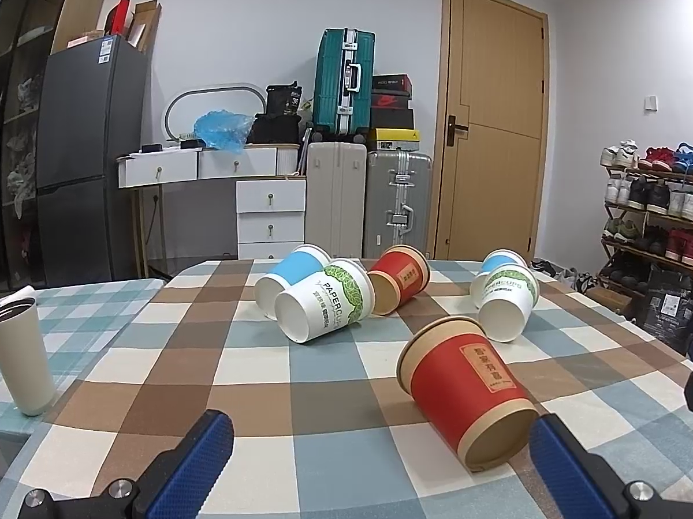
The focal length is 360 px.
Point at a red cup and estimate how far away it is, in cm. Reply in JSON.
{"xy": [464, 390], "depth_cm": 19.8}
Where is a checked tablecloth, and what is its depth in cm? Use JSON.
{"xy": [331, 467], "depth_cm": 19.9}
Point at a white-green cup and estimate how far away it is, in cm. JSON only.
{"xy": [325, 309], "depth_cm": 33.3}
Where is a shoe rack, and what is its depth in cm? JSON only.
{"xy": [651, 217], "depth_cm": 146.9}
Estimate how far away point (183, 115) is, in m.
1.63
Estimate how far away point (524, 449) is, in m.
0.22
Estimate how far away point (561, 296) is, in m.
0.55
